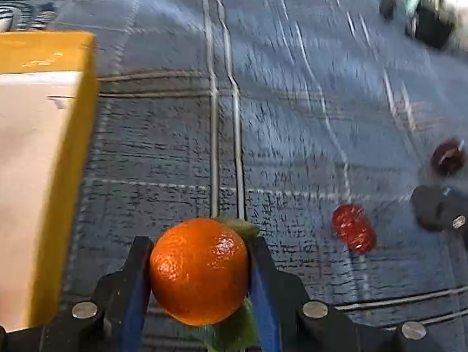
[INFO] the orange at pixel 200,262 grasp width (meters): 0.033
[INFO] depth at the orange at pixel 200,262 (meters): 0.100
